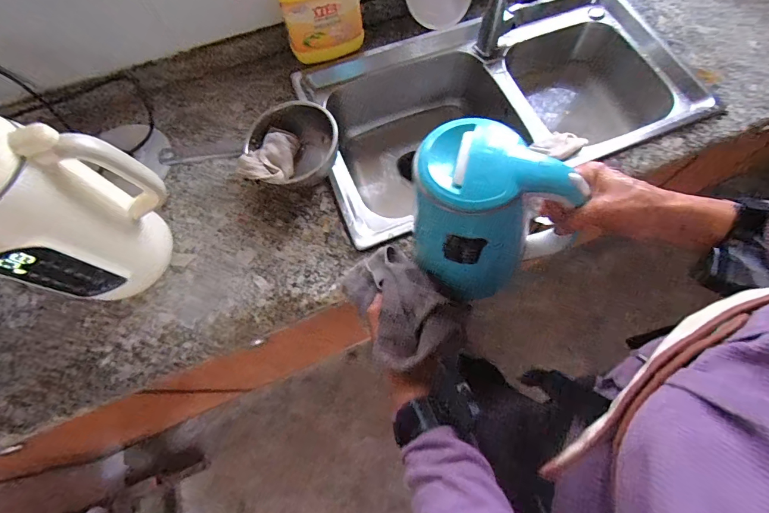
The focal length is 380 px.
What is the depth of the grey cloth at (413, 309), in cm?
48.5
